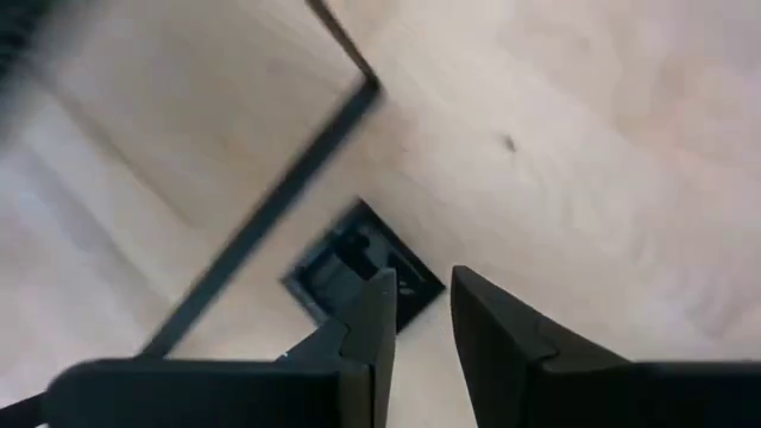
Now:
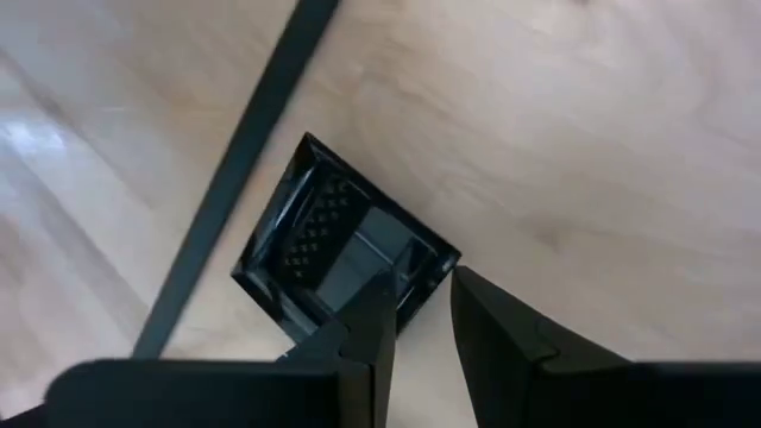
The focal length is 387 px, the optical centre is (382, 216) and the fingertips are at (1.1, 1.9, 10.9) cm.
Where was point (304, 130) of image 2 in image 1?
[353, 194]
